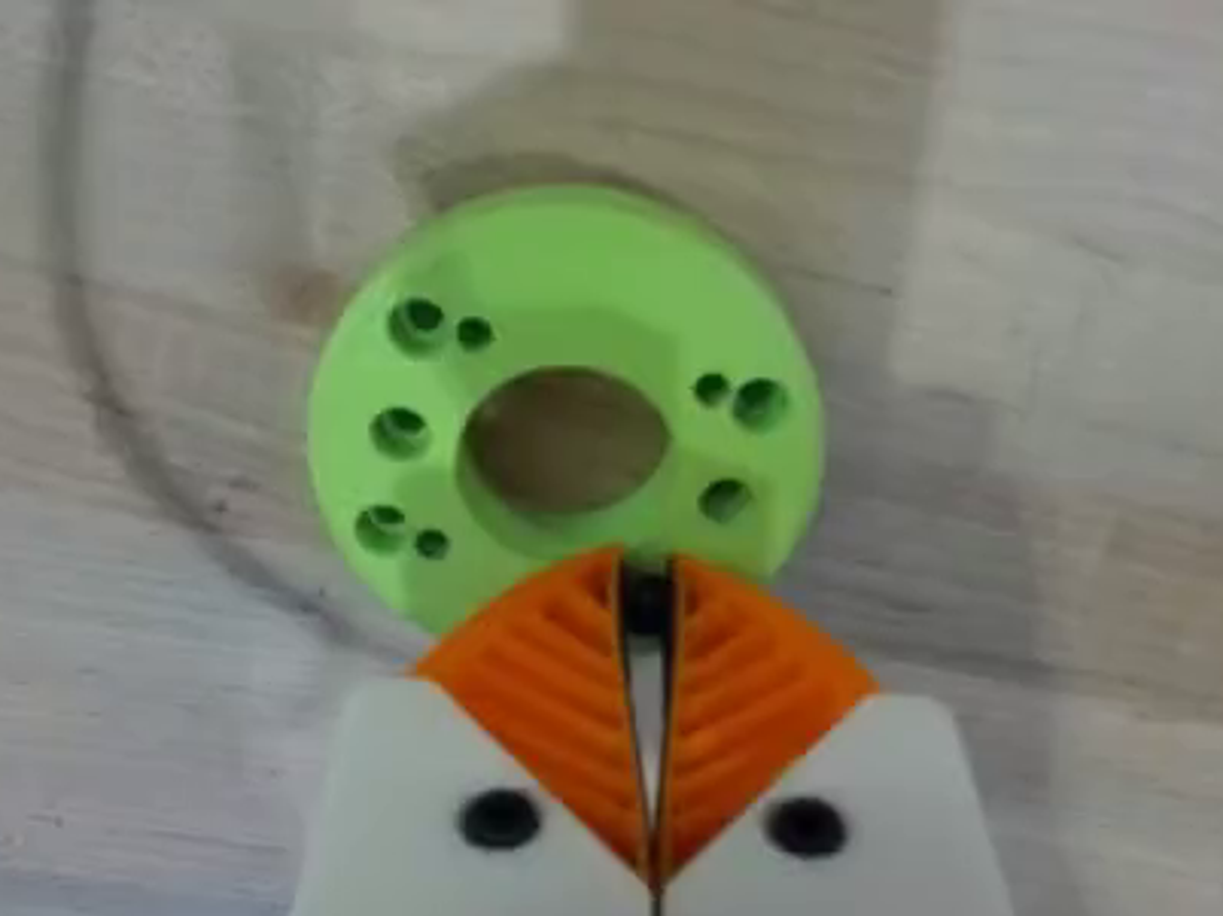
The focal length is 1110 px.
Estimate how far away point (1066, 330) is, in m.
0.204
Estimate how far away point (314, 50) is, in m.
0.177
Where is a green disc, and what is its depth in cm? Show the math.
Position in the image: (561, 275)
Edges: (309, 439), (804, 356)
Span in pixels = sqrt((804 - 309)**2 + (439 - 356)**2) = 502 px
Physical span ~ 8.4 cm
Distance = focal length * physical span / span in pixels = 1110 * 8.4 / 502 = 18.6 cm
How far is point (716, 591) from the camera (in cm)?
18.1
